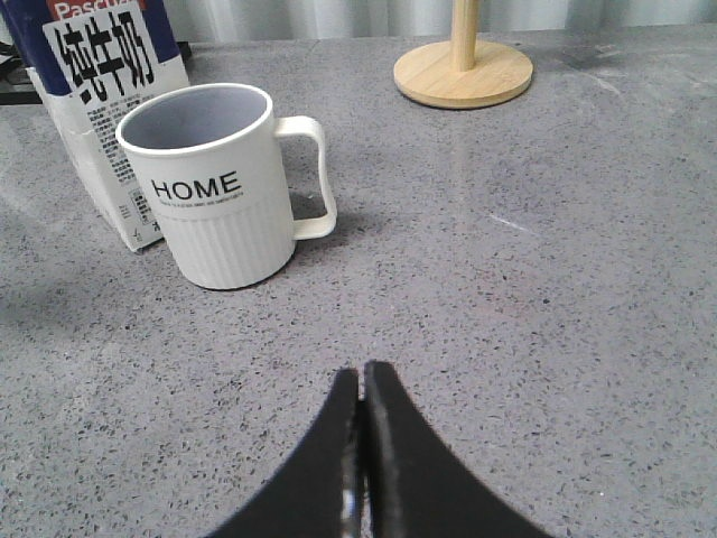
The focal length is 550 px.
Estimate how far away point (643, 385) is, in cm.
25.4
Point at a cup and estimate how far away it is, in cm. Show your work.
Pixel: (235, 238)
Edges: (196, 85), (282, 266)
Apparent size = sqrt((282 - 196)^2 + (266 - 85)^2) = 200 px
Physical size: about 11.8 cm
Depth = focal length * physical size / apparent size = 550 * 11.8 / 200 = 32.5 cm
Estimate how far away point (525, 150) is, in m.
0.419
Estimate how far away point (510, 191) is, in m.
0.381
